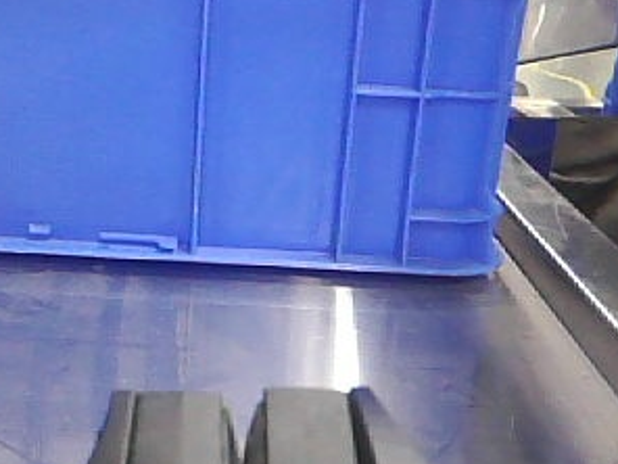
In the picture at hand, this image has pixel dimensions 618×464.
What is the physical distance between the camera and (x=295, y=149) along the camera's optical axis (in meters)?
0.456

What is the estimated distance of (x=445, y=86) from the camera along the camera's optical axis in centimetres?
45.4

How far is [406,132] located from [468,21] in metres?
0.054

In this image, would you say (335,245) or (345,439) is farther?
(335,245)

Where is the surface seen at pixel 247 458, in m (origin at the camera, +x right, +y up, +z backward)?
(-0.006, -0.022, -0.101)

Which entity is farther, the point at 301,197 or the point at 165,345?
the point at 301,197

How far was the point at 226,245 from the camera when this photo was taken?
467 millimetres

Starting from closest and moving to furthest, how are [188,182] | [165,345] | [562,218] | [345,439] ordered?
[345,439] < [165,345] < [188,182] < [562,218]

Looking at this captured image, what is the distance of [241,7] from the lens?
17.03 inches

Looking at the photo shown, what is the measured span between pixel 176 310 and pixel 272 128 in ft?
0.298

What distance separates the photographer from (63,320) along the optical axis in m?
0.405

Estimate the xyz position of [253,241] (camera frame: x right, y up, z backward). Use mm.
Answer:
(-25, -4, -468)

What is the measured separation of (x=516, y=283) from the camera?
49.1 cm

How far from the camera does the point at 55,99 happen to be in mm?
437

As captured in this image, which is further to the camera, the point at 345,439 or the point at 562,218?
the point at 562,218

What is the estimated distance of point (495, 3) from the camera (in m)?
0.446

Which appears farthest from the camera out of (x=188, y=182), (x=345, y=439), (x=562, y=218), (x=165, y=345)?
(x=562, y=218)

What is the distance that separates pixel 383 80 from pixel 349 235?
0.072m

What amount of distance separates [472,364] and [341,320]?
0.187ft

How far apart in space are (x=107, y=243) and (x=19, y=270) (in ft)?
0.133

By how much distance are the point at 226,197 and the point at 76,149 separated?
0.228 ft

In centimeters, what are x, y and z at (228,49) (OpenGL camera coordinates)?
(-3.4, 7.8, -43.8)

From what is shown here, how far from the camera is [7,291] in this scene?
1.401 ft
